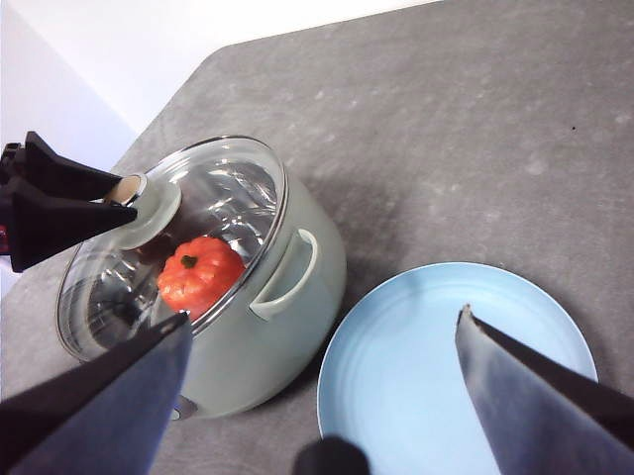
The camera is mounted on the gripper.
Vertical direction in the photo, the plate at (436,365) to the pumpkin: up.
If the plate at (436,365) were picked up and set down at the pumpkin, it would have traveled across the image to the left.
The pumpkin is the target; the vertical direction the lid needs to travel in the image is down.
